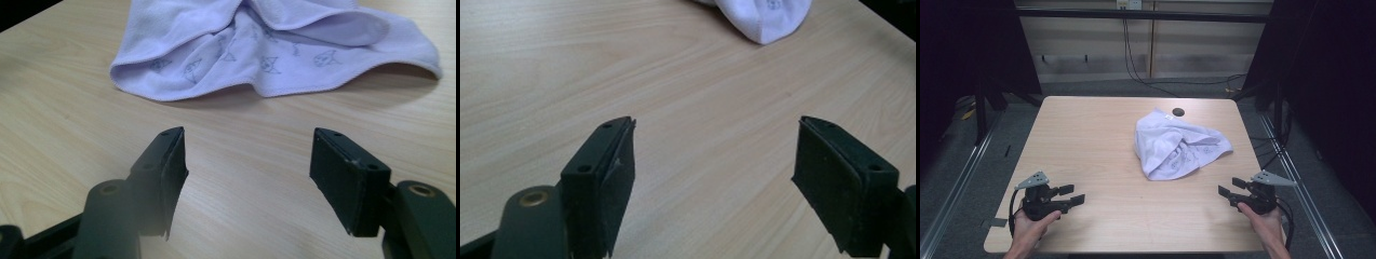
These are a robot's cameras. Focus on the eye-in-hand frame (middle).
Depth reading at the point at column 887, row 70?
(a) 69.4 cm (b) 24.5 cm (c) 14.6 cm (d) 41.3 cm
d
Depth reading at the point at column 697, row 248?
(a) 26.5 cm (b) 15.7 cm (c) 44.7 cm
b
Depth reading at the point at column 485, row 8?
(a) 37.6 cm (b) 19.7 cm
b
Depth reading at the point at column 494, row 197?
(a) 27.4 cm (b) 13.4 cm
b
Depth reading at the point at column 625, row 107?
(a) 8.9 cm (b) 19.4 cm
b
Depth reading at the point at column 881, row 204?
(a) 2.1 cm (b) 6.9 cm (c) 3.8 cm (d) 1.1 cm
b
